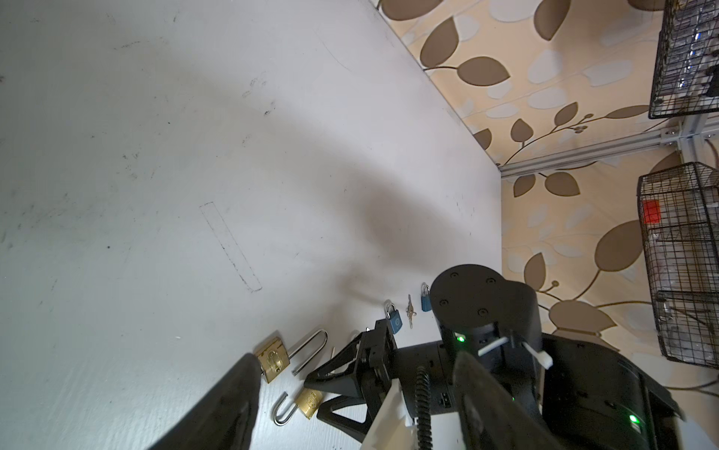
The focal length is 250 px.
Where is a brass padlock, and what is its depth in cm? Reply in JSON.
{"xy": [273, 357], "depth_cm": 24.3}
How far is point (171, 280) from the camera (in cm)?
20.1
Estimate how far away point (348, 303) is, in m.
0.329
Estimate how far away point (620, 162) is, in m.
0.704
